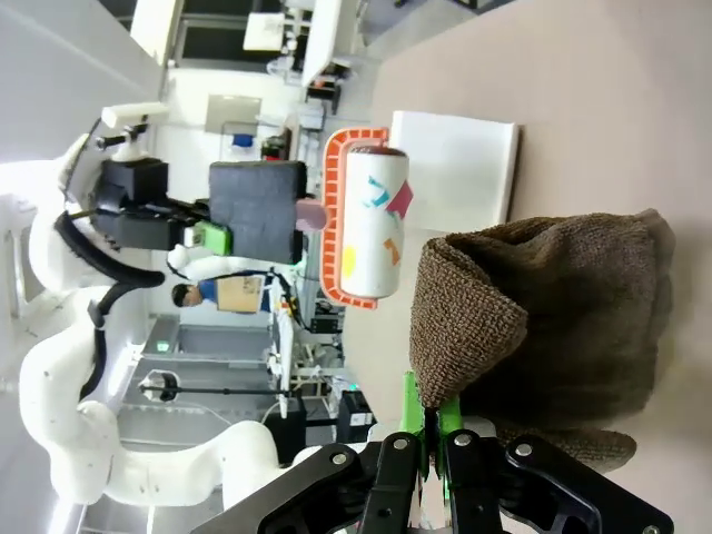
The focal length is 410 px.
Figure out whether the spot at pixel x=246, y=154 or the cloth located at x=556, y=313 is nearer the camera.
the cloth located at x=556, y=313
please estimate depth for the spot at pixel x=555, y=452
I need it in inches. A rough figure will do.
3 inches
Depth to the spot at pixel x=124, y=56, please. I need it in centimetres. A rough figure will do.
331 centimetres
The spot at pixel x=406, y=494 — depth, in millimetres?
82 millimetres
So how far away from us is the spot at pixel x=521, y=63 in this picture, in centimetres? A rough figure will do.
31 centimetres
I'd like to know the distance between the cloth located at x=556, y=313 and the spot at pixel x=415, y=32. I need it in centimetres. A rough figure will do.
267 centimetres
